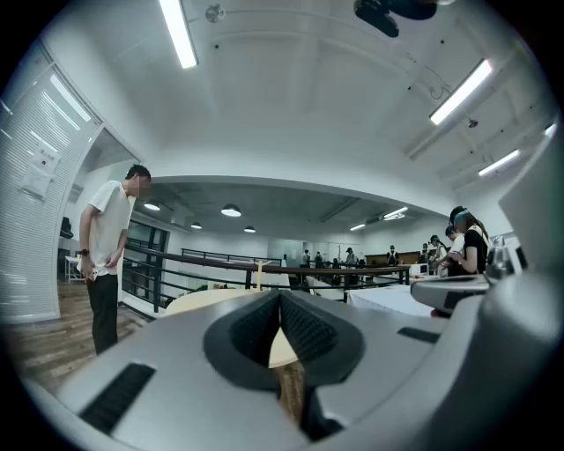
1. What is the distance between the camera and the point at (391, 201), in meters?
1.930 m.
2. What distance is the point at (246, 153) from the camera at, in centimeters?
178.7 cm.
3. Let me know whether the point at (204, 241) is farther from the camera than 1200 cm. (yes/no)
No.
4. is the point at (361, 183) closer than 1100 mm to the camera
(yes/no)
No.
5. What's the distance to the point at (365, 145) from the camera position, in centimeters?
200.6 cm.
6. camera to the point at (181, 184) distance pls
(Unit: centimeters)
392.7 cm.
